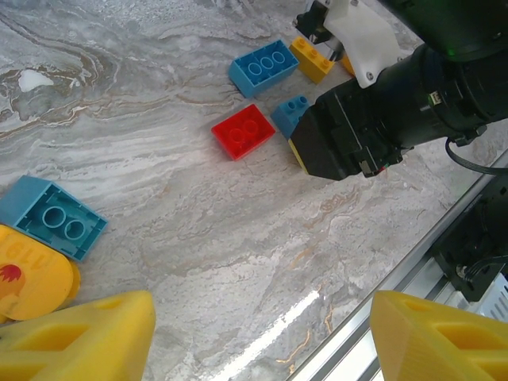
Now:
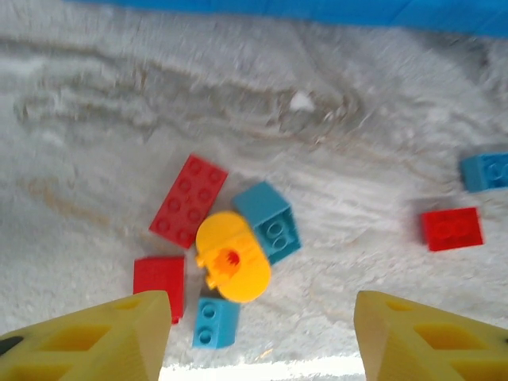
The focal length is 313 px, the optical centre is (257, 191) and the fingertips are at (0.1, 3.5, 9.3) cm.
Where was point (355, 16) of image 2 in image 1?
out of view
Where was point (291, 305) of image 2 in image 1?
[131, 285]
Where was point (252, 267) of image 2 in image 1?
[42, 268]
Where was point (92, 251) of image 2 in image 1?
out of view
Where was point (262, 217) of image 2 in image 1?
[22, 209]
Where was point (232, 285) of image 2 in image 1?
[25, 302]
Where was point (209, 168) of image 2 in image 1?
out of view
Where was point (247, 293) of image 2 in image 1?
[49, 300]
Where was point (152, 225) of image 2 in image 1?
out of view
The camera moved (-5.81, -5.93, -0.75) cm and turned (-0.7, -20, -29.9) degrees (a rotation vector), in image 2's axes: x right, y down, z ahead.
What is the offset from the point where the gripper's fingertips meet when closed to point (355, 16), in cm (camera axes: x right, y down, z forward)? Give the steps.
In image 1: out of view, so can't triangulate
Depth by eye ≈ 25.7 cm
Right of the camera ≈ 8.2 cm
Down from the camera ≈ -14.6 cm
Offset = (right, down, depth) − fingertips = (8.2, -14.6, 25.7) − (0.1, 3.5, 9.3) = (8.1, -18.1, 16.4) cm
Between the fingers? no
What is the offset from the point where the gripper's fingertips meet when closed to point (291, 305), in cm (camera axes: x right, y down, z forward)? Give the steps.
In image 1: (131, 285)
Lens distortion: small
With the camera's turn undone = (131, 285) rotated by (0.7, 20, 29.9) degrees = (217, 231)
Shift in x = 217 − 291 = -74 px
Pixels from centre = 217 − 257 = -40 px
Depth = (focal length × move right − pixels from centre × move ahead) / shift = (313 × (-5.81) − (-40) × (-0.75)) / (-74) = (-1818.53 − 30) / (-74) = -1848.53 / (-74) = 25.0 cm
Right of the camera = (x − centre x) × depth / focal length = (291 − 257) × 25.0 / 313 = 2.7 cm
Down from the camera = (y − centre y) × depth / focal length = (305 − 191) × 25.0 / 313 = 9.1 cm
Offset = (right, down, depth) − fingertips = (2.7, 9.1, 25.0) − (0.1, 3.5, 9.3) = (2.6, 5.6, 15.7) cm
Between the fingers? no
